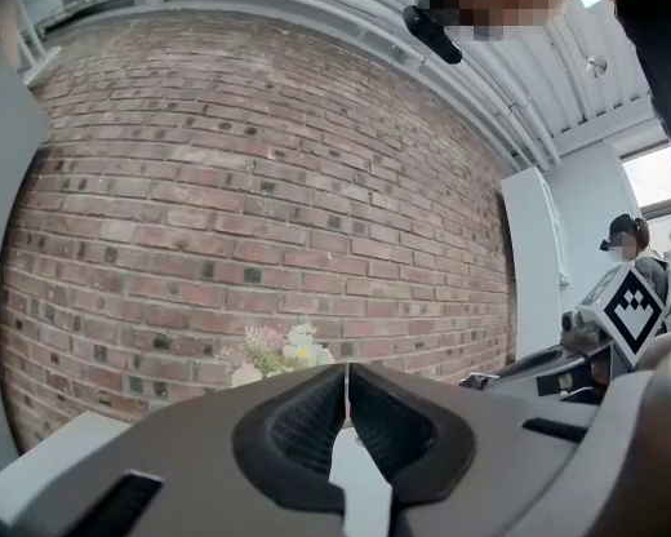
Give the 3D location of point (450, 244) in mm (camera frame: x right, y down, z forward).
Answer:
(504, -106, 771)

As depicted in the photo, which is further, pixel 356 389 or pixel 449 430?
pixel 356 389

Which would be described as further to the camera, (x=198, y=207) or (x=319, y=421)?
(x=198, y=207)

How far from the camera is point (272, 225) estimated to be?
1.620 ft

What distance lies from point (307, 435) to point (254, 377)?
0.566 ft

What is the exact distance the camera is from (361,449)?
0.37 m

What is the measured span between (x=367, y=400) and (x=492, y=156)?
6.657ft

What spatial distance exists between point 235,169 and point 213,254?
0.24 metres

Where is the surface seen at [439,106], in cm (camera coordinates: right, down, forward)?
(70.1, -112.9, 101.7)

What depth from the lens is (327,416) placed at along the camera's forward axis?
81 mm

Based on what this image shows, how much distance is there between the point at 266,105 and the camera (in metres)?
0.53

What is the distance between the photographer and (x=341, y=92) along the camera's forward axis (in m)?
0.67

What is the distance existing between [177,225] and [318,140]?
1.623ft

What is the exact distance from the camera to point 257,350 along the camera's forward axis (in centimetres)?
22.4

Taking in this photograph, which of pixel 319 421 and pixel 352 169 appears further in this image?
pixel 352 169

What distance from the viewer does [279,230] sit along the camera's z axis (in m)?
0.50

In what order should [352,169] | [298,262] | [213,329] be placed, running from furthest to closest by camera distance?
[352,169], [298,262], [213,329]

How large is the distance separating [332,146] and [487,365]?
4.065 ft

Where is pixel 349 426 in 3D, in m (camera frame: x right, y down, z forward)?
(0.034, 0.457, 0.472)

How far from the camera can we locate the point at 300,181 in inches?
21.30

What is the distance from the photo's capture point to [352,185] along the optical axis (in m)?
0.61

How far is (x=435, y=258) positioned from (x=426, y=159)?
494mm

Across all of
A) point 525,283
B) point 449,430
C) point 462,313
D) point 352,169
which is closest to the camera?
point 449,430
